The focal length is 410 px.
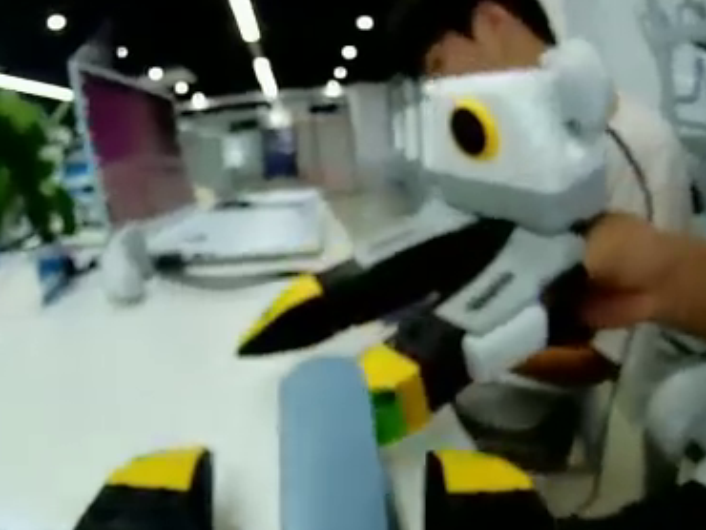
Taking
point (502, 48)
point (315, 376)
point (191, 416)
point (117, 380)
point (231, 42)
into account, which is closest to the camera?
point (315, 376)

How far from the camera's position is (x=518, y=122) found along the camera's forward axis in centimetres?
13.8

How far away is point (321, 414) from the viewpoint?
0.272 feet

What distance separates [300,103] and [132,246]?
5695 mm

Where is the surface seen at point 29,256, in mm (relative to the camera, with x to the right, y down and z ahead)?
(-305, -8, 293)

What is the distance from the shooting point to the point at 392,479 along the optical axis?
0.125 meters

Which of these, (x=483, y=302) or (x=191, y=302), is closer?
(x=483, y=302)

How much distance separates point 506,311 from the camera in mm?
130

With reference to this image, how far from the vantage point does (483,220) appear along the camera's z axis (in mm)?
178

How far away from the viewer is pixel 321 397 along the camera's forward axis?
8.6cm

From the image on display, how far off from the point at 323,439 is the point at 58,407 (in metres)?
0.168

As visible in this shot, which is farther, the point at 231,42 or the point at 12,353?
the point at 231,42

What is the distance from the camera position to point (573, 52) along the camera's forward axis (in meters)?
0.132

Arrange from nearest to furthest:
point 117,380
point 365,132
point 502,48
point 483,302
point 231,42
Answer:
point 483,302, point 117,380, point 502,48, point 231,42, point 365,132

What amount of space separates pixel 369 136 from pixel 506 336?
593.2 centimetres

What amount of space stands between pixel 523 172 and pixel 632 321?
0.103 meters

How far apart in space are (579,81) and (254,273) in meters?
0.319

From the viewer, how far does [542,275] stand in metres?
0.137

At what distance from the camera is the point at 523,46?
418mm

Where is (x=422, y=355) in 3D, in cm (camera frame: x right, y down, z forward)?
(2.2, 2.8, 12.4)

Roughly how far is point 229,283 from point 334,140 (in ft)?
18.540

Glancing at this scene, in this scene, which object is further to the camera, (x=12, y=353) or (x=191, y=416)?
(x=12, y=353)

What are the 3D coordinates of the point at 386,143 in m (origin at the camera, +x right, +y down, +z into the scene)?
(0.502, -1.787, 5.796)
